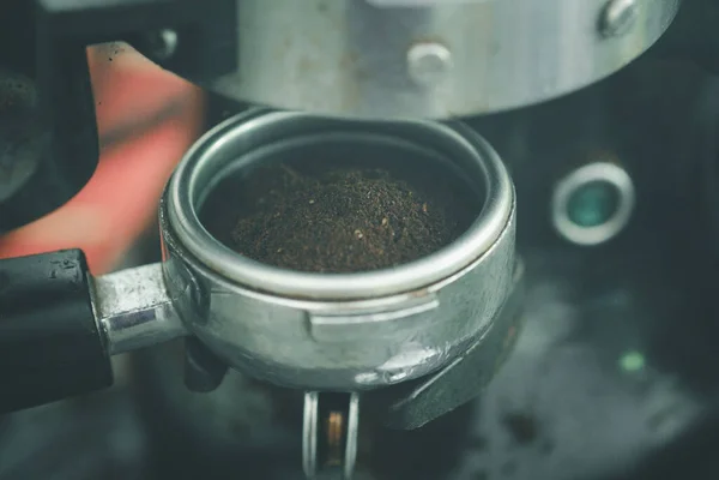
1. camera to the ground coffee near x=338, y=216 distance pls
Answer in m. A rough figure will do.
Approx. 0.26 m
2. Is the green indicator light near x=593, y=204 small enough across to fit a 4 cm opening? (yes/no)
Yes
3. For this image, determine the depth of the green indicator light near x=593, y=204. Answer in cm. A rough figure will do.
Approx. 34 cm
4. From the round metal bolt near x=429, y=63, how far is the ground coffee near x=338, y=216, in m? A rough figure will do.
Approx. 0.05 m
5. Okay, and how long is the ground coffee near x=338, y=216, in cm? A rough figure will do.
Approx. 6 cm
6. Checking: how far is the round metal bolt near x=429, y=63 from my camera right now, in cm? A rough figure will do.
Approx. 22 cm
